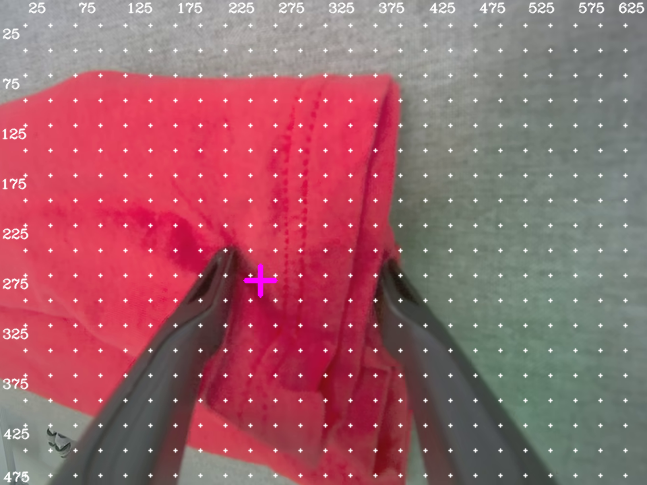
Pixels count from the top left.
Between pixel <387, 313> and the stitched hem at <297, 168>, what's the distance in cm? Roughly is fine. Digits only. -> 4
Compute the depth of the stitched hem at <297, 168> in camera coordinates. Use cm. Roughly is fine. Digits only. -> 8
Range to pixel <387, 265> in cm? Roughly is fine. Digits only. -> 9
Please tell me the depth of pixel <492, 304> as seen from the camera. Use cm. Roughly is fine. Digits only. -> 9
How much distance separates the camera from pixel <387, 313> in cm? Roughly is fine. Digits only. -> 8
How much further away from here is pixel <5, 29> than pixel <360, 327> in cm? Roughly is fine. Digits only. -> 3
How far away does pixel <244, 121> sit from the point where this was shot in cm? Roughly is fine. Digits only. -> 8
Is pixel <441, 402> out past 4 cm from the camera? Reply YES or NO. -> YES.
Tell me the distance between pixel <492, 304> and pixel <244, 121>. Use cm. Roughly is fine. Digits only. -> 8
